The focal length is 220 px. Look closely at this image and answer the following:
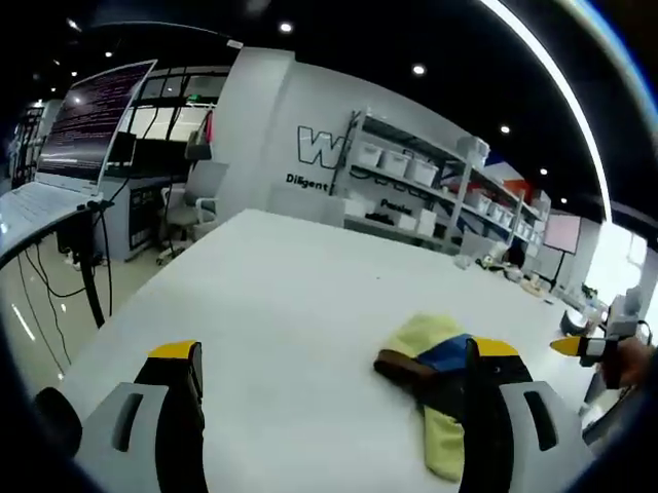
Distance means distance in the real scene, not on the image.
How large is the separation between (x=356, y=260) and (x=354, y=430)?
537mm

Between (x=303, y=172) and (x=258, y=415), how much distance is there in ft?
8.846

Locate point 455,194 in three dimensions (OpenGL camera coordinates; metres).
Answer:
(1.690, 0.715, -2.617)

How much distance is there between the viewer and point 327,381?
0.212 m

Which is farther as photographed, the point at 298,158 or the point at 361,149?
the point at 298,158

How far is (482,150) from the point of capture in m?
2.375

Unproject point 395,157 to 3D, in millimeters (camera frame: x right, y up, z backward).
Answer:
(678, 977, -2195)

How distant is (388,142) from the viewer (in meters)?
2.657

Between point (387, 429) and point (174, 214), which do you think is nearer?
point (387, 429)

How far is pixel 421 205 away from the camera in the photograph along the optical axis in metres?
3.038

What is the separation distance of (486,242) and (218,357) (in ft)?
8.147

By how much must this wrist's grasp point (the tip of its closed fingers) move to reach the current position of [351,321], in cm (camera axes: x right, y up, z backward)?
(3.1, -7.4, -21.9)

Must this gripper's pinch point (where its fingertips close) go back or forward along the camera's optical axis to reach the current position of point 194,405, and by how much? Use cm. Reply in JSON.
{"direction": "back", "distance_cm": 7.0}

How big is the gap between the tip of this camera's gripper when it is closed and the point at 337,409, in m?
0.126

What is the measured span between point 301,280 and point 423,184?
2.241 m

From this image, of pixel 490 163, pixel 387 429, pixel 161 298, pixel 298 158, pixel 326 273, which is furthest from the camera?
pixel 490 163

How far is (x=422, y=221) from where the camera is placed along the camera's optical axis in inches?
99.32

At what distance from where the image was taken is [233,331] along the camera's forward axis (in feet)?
0.804

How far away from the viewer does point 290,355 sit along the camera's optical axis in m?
0.237

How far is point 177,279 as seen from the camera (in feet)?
0.976

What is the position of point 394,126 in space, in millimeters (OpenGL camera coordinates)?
(674, 1331, -2102)

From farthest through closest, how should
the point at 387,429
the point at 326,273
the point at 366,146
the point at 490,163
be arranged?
the point at 490,163
the point at 366,146
the point at 326,273
the point at 387,429

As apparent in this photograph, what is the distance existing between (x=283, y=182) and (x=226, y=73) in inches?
82.82

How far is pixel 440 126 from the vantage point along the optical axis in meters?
2.726

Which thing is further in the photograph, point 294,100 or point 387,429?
point 294,100

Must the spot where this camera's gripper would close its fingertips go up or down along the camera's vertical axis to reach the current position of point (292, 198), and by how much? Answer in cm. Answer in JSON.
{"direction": "up", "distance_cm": 30.7}

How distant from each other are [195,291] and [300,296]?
18.4 centimetres
